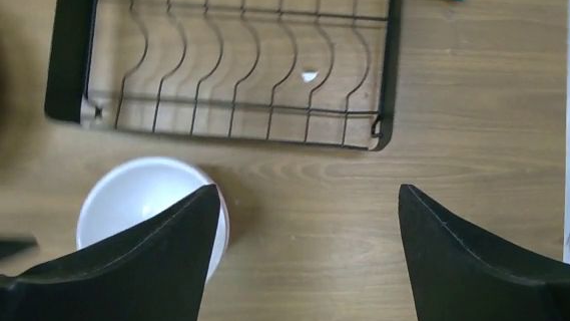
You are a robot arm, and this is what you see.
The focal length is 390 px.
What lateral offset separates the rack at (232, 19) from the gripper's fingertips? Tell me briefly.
For the rack at (232, 19): 83 millimeters left.
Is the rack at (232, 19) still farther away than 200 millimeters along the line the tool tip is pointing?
yes
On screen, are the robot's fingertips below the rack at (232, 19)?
Yes.
